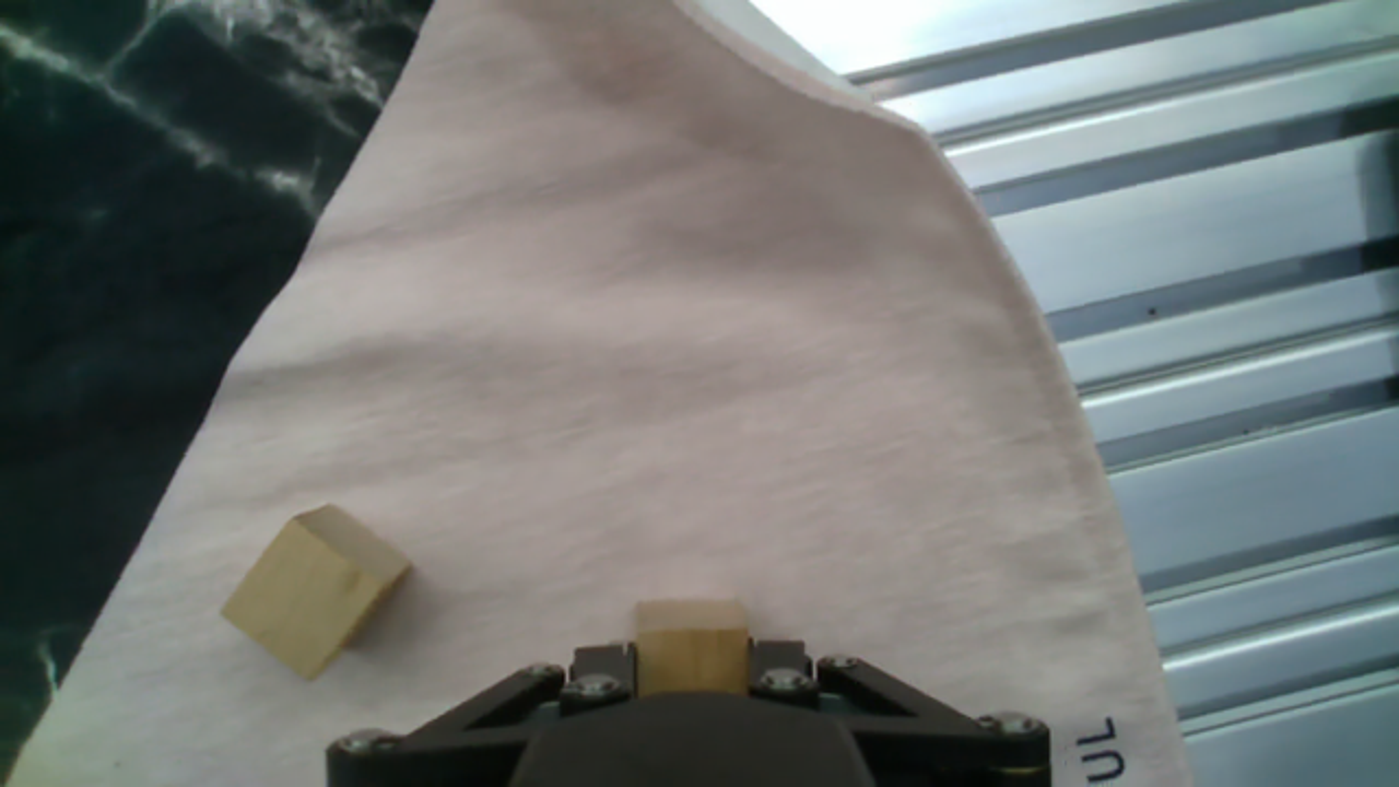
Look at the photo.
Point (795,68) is 0.04 m above the work surface.
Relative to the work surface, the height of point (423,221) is 0.00 m.
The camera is 0.28 m above the work surface.
